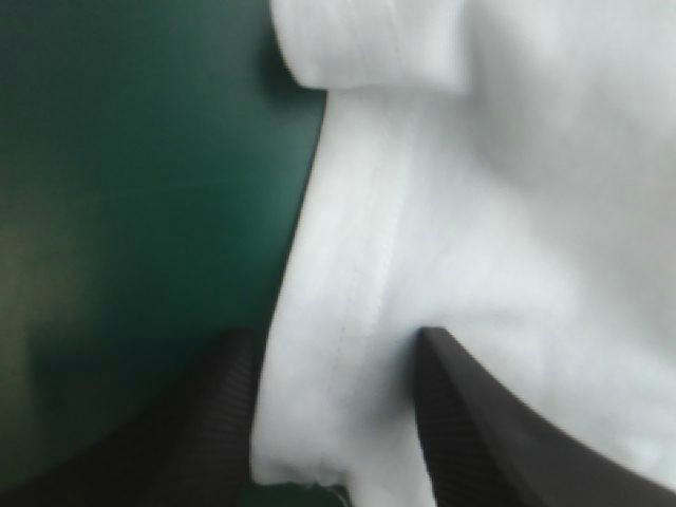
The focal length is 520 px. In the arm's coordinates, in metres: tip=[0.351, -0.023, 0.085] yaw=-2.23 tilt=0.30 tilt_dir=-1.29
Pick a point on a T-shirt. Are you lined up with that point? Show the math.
T-shirt: pixel (349, 318)
Where the gripper would land: (340, 364)
Error right in the image ≈ 0.002 m
Error up in the image ≈ 0.013 m
Image right, in the arm's axes = (cos(yaw), sin(yaw)) = (cos(-2.23), sin(-2.23)) = (-0.612, -0.790)
Image up, in the arm's axes = (-sin(yaw), cos(yaw)) = (0.790, -0.612)
Move = error right * image right + error up * image up = 0.002 * (-0.612, -0.790) + 0.013 * (0.790, -0.612) = (0.009, -0.010) m
Goal = tip + move = (0.351, -0.023) + (0.009, -0.010) = (0.360, -0.033) m
Distance to move = sqrt(0.009^2 + (-0.010)^2) = 0.013 m
Lined up (within 0.02 m)? 0.013 < 0.02, so yes
